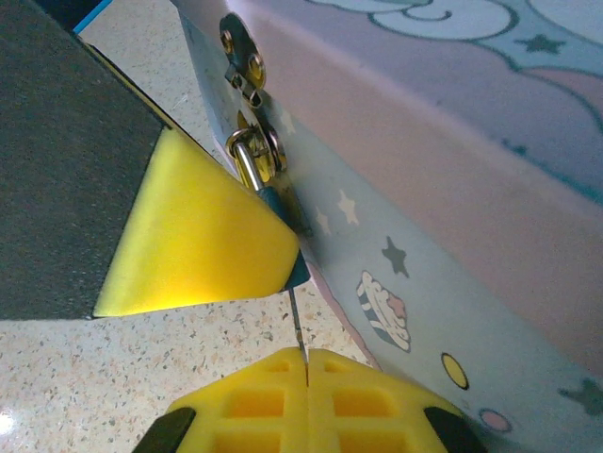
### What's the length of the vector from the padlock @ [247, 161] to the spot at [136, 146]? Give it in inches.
1.3

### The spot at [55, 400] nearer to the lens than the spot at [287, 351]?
no

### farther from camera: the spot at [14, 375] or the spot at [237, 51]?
spot at [14, 375]

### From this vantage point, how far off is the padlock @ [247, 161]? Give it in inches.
3.6

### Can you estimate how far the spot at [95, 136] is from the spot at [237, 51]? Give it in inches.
1.3

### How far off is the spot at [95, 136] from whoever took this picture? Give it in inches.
2.4

